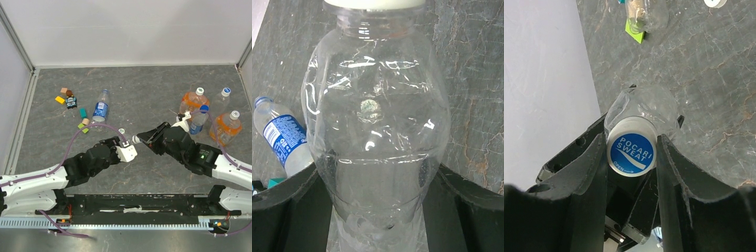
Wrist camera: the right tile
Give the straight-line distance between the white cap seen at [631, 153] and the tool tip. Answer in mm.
9 mm
